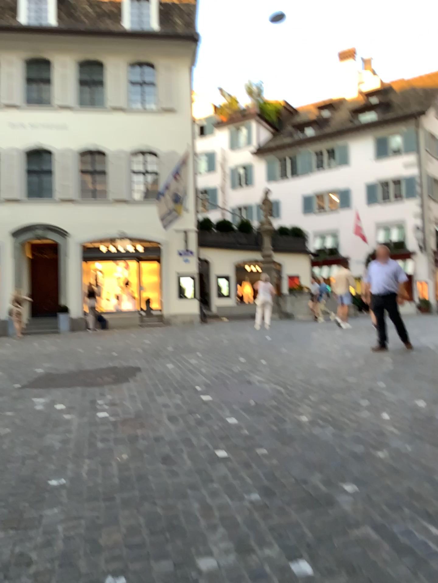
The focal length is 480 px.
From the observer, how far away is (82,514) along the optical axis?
9.00 feet

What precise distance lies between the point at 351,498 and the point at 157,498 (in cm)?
120

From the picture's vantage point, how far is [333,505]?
2.87 m

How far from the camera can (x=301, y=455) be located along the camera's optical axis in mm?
3662

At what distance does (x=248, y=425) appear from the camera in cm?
438

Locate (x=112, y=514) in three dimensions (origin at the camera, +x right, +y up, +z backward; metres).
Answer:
(-0.61, -1.32, -2.74)

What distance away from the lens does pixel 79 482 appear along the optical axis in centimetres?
318

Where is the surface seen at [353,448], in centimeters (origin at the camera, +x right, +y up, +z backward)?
(107, -130, -379)

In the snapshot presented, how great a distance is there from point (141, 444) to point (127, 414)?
0.88 m

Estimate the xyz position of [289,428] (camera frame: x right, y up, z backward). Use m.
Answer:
(0.64, -1.29, -4.30)

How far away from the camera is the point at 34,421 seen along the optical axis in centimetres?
462

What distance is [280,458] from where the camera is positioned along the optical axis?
11.9 feet

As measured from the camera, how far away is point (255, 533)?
2.56 m

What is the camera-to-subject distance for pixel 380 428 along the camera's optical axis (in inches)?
167
